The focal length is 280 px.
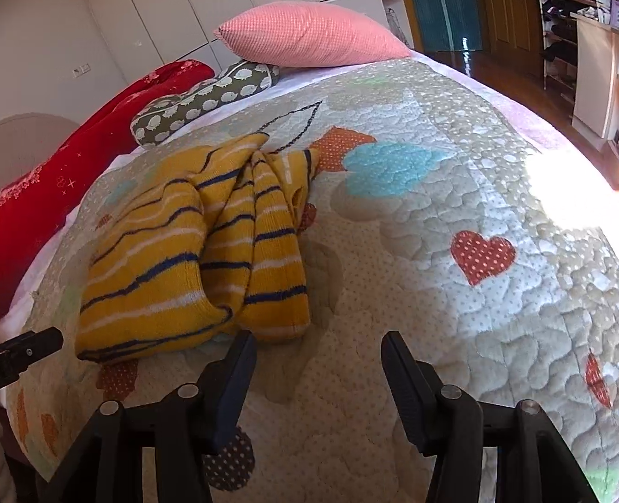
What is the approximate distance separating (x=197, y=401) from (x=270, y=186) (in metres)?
0.167

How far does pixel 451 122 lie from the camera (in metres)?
0.256

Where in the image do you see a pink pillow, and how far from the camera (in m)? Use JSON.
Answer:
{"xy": [309, 33], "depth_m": 0.445}

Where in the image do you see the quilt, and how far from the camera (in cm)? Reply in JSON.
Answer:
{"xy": [485, 266], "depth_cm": 15.1}

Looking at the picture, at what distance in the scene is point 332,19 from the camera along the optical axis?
443 millimetres

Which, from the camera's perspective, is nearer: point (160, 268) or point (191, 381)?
point (160, 268)

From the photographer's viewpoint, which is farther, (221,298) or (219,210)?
(219,210)

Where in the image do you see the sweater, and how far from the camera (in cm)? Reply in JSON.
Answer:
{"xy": [194, 257], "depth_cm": 13.7}

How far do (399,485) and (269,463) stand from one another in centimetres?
6.7

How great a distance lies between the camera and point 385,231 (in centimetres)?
19.6

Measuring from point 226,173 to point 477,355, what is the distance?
8.30 inches

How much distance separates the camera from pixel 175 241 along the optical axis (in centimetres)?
14.4

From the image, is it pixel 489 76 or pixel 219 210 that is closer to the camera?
pixel 219 210

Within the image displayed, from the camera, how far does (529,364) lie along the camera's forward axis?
0.348 ft

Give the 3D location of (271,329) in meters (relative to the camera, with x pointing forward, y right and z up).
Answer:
(0.158, -0.022, -0.045)

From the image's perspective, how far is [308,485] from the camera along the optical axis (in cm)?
10.4

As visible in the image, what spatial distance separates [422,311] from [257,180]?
155mm

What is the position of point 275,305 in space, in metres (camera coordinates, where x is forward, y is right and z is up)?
(0.159, -0.019, -0.031)

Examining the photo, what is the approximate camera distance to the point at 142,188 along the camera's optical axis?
458mm

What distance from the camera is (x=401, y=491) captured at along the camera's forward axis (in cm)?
8.9
